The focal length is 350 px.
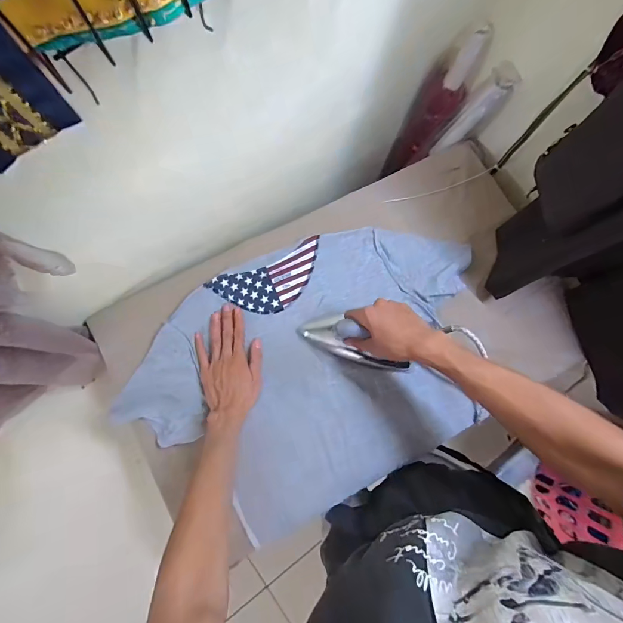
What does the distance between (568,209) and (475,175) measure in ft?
0.801

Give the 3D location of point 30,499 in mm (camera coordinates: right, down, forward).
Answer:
(-617, 413, 764)

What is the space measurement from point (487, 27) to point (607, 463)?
0.632 meters

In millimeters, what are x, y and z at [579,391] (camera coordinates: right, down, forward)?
(507, 151, 660)

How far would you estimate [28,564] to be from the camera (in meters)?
0.752

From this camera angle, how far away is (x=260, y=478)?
55.1 cm

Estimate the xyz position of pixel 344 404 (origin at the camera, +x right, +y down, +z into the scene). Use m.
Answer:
(0.057, 0.160, 0.596)

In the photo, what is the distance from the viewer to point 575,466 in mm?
339

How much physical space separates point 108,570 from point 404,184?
1.140m

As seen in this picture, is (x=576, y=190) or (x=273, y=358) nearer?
(x=576, y=190)

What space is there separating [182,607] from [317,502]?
0.912 feet

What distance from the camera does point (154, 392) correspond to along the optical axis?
1.922ft

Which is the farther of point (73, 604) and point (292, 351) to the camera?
point (73, 604)

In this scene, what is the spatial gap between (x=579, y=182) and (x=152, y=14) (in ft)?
1.684

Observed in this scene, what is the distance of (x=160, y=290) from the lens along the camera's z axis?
0.688m

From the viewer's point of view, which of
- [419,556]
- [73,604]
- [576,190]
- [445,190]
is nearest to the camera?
[419,556]

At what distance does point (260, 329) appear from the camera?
0.618 metres

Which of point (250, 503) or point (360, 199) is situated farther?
point (360, 199)

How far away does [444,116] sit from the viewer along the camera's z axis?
26.95 inches

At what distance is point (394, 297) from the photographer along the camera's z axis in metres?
0.637

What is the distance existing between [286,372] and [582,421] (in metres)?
0.402

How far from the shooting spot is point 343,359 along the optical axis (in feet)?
1.989

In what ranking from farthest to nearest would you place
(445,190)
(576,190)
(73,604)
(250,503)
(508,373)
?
(73,604)
(445,190)
(250,503)
(576,190)
(508,373)
